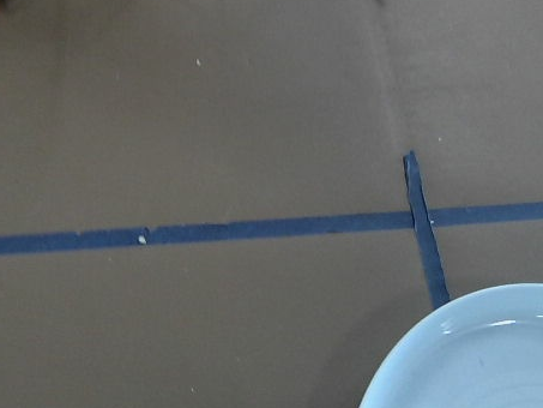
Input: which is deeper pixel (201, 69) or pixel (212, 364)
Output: pixel (201, 69)
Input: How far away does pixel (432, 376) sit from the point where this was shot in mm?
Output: 237
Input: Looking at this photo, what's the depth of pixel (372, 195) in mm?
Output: 287
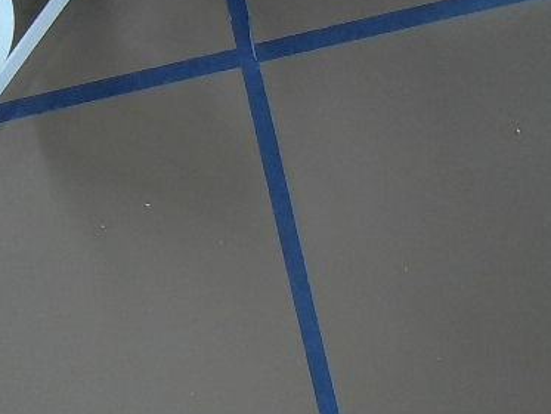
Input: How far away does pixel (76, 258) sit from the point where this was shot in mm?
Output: 352
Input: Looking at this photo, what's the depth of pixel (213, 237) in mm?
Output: 353
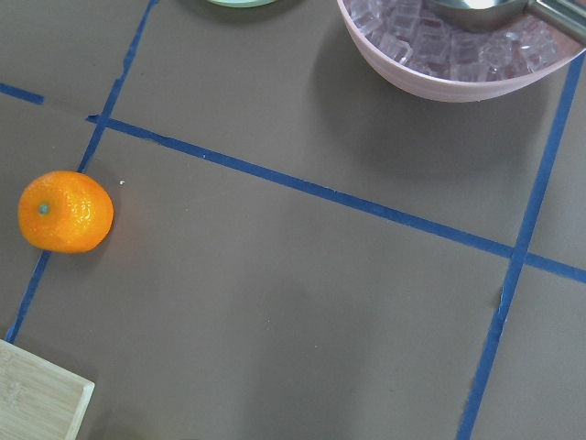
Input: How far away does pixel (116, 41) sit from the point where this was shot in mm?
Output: 430
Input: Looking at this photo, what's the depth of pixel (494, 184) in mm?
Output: 359
